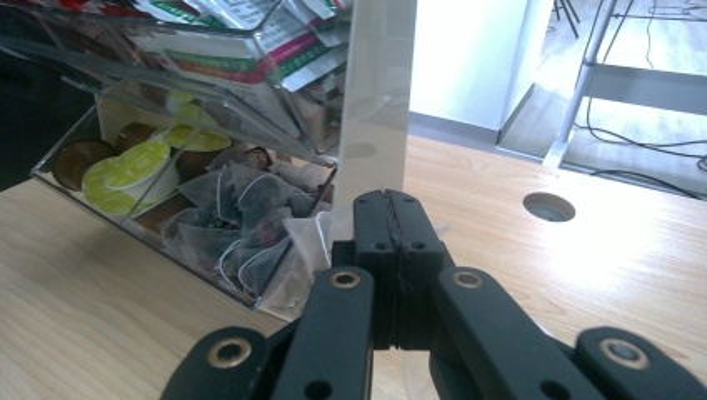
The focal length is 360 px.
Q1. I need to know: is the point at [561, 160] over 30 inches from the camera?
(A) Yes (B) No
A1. A

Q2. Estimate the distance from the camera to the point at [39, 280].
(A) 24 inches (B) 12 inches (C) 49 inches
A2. B

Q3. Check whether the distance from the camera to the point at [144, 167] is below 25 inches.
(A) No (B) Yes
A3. B

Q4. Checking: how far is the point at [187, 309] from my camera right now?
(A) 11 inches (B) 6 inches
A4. A

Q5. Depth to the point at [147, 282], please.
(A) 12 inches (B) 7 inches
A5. A

